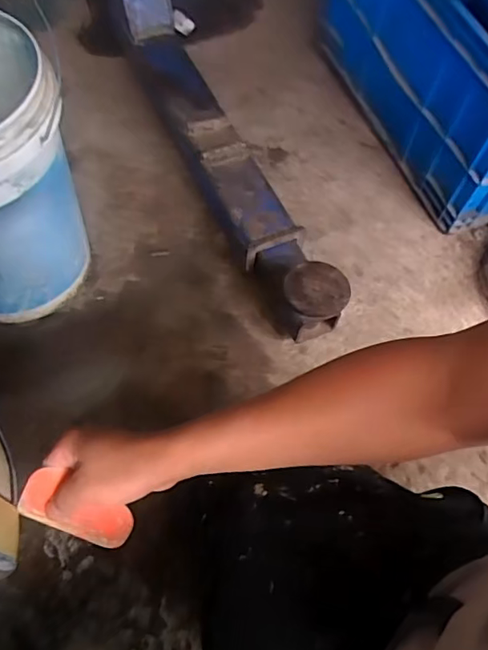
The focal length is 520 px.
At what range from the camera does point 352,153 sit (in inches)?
45.14

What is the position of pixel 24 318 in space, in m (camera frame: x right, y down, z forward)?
(-0.386, -0.005, 0.901)

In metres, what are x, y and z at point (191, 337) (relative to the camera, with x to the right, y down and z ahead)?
(-0.093, 0.028, 0.910)

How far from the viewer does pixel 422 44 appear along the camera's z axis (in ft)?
3.14

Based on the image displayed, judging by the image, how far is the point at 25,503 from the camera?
42.8 centimetres

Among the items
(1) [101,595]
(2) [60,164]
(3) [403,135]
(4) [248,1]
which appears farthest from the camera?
(4) [248,1]

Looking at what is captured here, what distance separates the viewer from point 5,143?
65.4 cm

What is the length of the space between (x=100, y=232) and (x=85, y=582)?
647 millimetres

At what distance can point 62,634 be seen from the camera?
2.103ft

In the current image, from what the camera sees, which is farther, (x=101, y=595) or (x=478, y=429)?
(x=101, y=595)

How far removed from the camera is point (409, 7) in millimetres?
953

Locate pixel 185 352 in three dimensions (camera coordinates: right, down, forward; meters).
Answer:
(-0.103, 0.054, 0.891)

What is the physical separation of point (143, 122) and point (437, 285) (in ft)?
2.22

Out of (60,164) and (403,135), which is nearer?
(60,164)

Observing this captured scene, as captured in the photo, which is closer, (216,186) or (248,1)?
(216,186)

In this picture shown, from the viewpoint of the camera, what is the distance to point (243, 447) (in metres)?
0.41

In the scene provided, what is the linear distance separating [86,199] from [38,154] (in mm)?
367

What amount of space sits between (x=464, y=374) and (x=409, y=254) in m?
0.70

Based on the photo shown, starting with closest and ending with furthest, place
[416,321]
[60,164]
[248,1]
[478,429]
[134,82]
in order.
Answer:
[478,429], [60,164], [416,321], [134,82], [248,1]

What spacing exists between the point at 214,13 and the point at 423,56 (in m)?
0.61

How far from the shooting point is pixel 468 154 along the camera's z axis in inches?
38.56

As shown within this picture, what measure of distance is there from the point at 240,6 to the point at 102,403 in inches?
41.82

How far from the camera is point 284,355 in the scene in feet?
2.94
